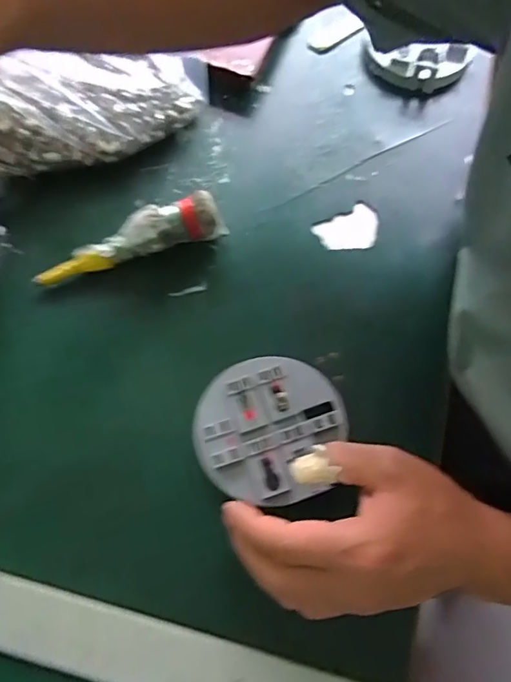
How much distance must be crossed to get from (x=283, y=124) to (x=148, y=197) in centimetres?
14.4

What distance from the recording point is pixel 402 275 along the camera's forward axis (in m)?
0.41

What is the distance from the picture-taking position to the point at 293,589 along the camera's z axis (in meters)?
0.28

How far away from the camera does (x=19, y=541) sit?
34.8 cm

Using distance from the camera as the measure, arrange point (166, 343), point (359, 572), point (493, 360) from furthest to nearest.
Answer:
point (166, 343)
point (493, 360)
point (359, 572)

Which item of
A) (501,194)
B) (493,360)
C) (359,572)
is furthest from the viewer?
(493,360)

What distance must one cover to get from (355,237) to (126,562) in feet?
1.01

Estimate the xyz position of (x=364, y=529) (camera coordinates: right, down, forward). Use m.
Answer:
(0.060, 0.104, 0.274)

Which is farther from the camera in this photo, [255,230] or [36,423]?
[255,230]

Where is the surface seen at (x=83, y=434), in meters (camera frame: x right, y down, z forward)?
(-0.135, 0.074, 0.389)

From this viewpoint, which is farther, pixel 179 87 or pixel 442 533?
pixel 179 87

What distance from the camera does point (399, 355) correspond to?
1.317 feet

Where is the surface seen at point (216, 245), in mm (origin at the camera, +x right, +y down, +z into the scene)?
(-33, -80, 415)

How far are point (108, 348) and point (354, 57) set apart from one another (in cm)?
36.6

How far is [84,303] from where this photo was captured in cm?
39.5

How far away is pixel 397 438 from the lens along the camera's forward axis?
1.232 feet

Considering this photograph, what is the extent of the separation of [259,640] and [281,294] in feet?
0.82

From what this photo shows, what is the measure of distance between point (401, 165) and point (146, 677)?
43.9cm

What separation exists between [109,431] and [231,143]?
27.4cm

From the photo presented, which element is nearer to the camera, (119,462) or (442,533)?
(442,533)

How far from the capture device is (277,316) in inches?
16.10

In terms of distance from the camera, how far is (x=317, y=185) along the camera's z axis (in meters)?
0.44

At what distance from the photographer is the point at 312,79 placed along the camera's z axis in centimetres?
47.4
